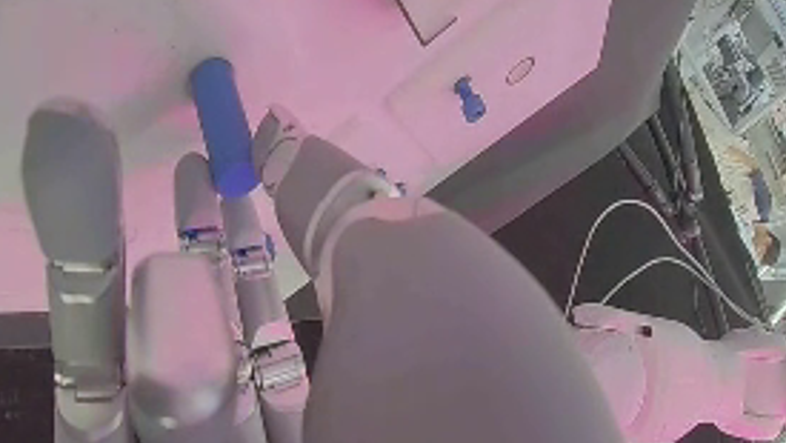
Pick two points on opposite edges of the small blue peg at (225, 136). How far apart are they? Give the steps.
Real span ≈ 4.3 cm
Opposite edges: (206, 58), (241, 197)
Span in pixels = √((241 - 206)² + (197 - 58)²) = 143 px
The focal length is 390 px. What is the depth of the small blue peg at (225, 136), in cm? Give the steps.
Depth = focal length × real span / span in pixels = 390 × 4.3 / 143 = 11.7 cm
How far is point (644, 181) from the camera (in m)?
0.61
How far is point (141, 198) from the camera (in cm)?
17.2
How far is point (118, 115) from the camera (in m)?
0.12
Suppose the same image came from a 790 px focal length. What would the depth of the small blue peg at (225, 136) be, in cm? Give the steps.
Depth = focal length × real span / span in pixels = 790 × 4.3 / 143 = 23.8 cm
